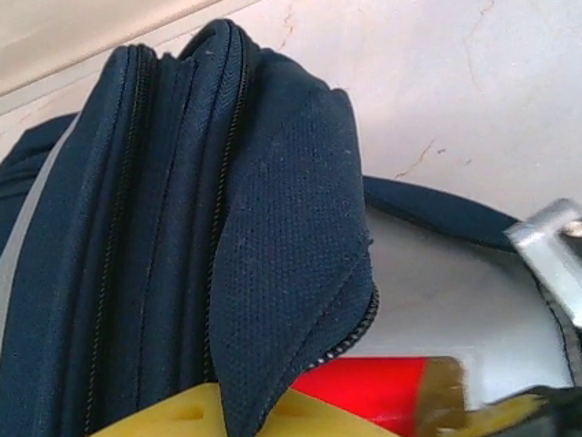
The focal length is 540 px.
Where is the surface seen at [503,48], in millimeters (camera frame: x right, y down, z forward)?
(192, -155, 511)

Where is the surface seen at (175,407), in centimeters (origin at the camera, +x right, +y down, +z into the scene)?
(-1.7, 2.8, 8.0)

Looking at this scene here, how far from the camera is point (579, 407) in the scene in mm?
178

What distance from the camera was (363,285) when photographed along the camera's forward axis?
84 millimetres

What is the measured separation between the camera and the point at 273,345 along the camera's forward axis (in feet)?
0.250

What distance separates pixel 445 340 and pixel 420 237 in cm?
8.1

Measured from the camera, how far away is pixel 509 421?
0.186 meters

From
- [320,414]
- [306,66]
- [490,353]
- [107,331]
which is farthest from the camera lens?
[306,66]

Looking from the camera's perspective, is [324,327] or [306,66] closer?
[324,327]

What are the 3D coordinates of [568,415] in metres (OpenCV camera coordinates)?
(0.086, 0.061, 0.177)

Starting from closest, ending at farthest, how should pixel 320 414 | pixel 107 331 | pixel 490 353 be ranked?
pixel 320 414 < pixel 107 331 < pixel 490 353

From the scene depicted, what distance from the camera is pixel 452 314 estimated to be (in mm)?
422

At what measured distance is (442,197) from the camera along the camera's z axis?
447mm

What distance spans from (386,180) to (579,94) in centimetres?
19.3

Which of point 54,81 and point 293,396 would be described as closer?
point 293,396

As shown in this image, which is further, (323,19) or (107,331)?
(323,19)

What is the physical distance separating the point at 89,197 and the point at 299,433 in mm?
70

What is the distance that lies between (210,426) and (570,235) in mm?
147

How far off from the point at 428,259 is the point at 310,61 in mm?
214

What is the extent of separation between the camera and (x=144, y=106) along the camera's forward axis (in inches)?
4.98

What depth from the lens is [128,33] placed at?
1.739 ft

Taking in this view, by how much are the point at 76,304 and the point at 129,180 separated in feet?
0.101

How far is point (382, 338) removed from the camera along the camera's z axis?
0.417m
